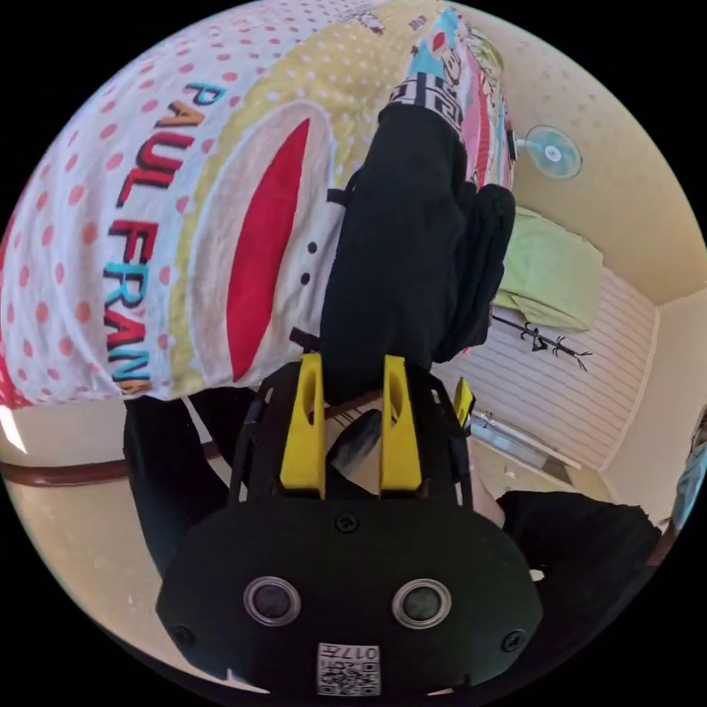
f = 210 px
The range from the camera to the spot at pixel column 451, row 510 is 2 in.
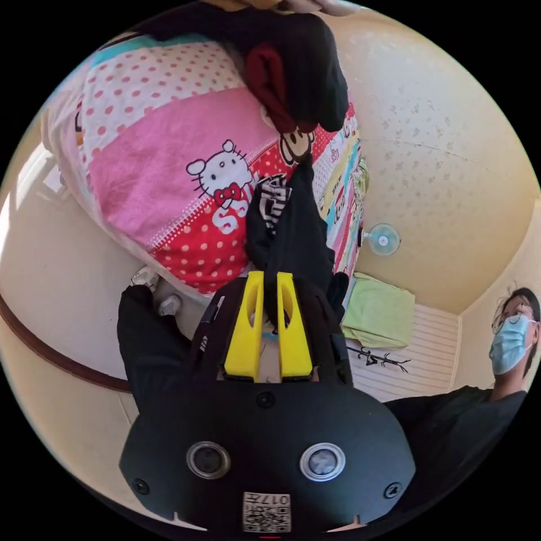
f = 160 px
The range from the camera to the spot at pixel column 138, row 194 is 4 in.
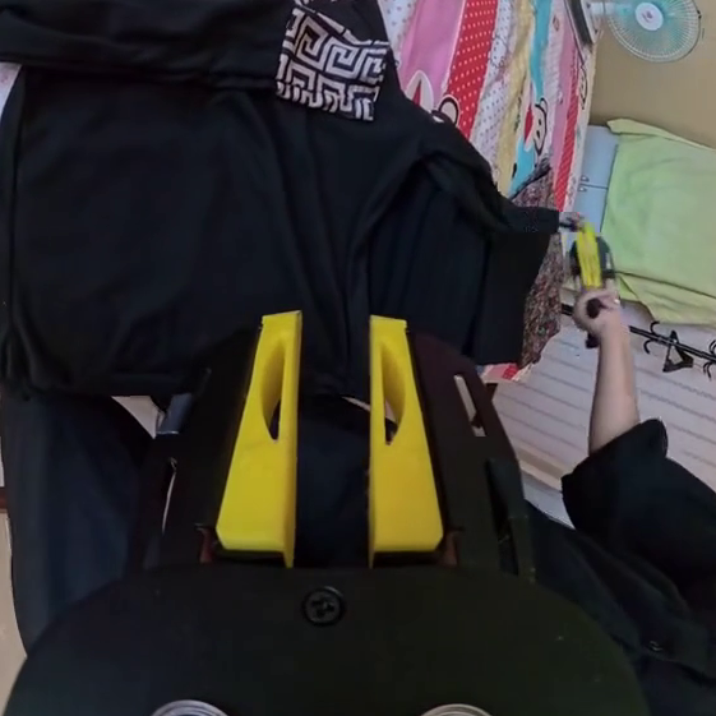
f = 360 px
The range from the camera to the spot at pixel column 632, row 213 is 55 in.
